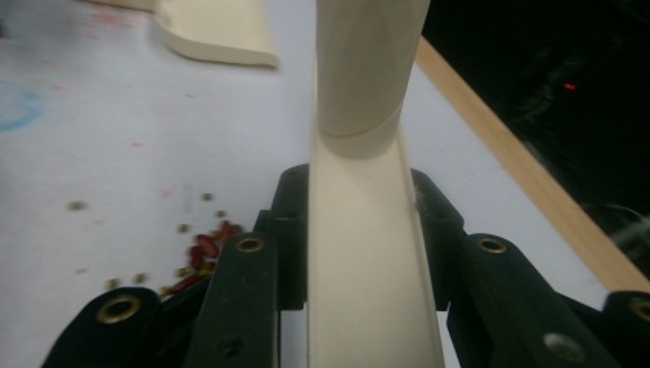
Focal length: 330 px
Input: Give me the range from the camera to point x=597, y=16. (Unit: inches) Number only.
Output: 53.1
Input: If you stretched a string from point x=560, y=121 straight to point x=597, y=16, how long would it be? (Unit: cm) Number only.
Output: 46.9
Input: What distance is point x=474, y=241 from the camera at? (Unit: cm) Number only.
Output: 7.2
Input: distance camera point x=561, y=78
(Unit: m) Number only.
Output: 1.523
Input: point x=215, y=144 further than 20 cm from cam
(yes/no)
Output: Yes
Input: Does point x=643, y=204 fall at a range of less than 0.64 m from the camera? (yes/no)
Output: No
